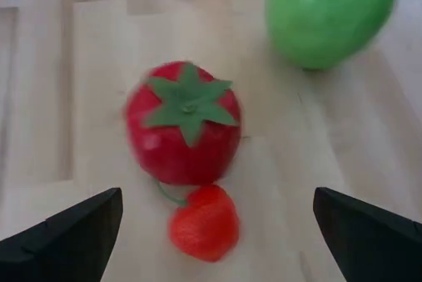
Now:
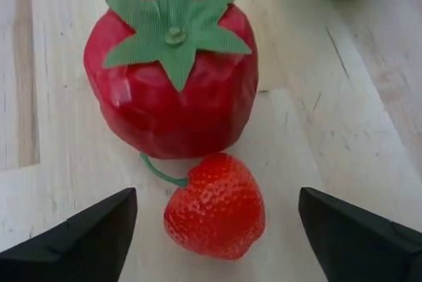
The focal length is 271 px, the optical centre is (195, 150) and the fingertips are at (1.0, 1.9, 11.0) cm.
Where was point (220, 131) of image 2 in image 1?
[213, 170]
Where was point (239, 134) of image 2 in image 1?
[226, 171]
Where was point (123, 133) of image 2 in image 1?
[146, 166]
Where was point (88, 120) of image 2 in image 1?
[112, 148]
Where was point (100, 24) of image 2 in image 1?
[138, 94]
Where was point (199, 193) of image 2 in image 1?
[194, 212]
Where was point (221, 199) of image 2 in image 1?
[209, 218]
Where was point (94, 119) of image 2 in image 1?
[116, 148]
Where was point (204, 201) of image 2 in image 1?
[197, 218]
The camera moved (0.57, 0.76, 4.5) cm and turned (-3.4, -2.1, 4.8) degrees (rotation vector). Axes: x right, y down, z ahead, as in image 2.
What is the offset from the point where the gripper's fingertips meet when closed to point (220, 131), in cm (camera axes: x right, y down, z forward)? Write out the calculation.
Same point in image 1: (213, 170)
Lens distortion: small
Without the rotation = (213, 170) rotated by (3.4, 2.1, -4.8) degrees = (224, 152)
Disparity in y = 152 - 131 = 21 px
Pixels from centre = 152 - 150 = 2 px
Depth = (focal length * move down - pixels from centre * move ahead) / disparity = (271 * 0.76 - 2 * 4.5) / 21 = (205.96 - 9) / 21 = 196.96 / 21 = 9.4 cm
Right of the camera = (x - centre x) * depth / focal length = (220 - 195) * 9.4 / 271 = 0.9 cm
Down from the camera = (y - centre y) * depth / focal length = (131 - 150) * 9.4 / 271 = -0.7 cm
From the fingertips = (right, down, depth) - fingertips = (0.9, -0.7, 9.4) - (1.0, 1.9, 11.0) = (-0.1, -2.6, -1.6) cm
Between the fingers? no
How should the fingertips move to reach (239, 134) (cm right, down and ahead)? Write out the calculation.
Same point in image 1: (226, 171)
Lens distortion: small
Without the rotation = (226, 171) rotated by (3.4, 2.1, -4.8) degrees = (237, 152)
Disparity in y = 152 - 134 = 18 px
Pixels from centre = 152 - 150 = 2 px
Depth = (focal length * move down - pixels from centre * move ahead) / disparity = (271 * 0.76 - 2 * 4.5) / 18 = (205.96 - 9) / 18 = 196.96 / 18 = 10.9 cm
Right of the camera = (x - centre x) * depth / focal length = (239 - 195) * 10.9 / 271 = 1.8 cm
Down from the camera = (y - centre y) * depth / focal length = (134 - 150) * 10.9 / 271 = -0.6 cm
From the fingertips = (right, down, depth) - fingertips = (1.8, -0.6, 10.9) - (1.0, 1.9, 11.0) = (0.8, -2.5, -0.1) cm
Between the fingers? no
